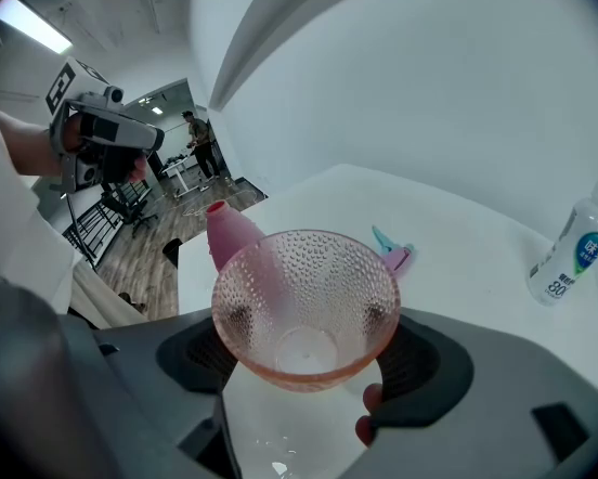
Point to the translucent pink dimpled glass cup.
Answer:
[306,303]

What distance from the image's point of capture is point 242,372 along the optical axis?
16.5cm

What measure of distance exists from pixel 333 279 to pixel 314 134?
2.546 ft

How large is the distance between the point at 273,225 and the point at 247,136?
1.72 metres

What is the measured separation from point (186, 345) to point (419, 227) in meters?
0.34

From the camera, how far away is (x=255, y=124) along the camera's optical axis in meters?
1.24

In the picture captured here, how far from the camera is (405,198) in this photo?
321mm

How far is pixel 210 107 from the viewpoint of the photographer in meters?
2.08

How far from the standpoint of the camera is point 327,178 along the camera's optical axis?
1.587 ft

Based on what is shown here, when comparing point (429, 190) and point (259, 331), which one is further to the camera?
point (429, 190)

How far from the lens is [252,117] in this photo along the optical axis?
3.955ft

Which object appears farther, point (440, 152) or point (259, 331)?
point (440, 152)

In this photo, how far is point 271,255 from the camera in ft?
0.30

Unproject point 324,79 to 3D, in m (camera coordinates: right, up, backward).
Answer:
(0.088, 0.587, -0.446)

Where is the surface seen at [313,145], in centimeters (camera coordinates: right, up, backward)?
(6.9, 46.0, -73.2)

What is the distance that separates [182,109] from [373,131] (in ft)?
19.04

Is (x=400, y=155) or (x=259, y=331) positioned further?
(x=400, y=155)

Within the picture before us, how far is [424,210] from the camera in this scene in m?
0.28
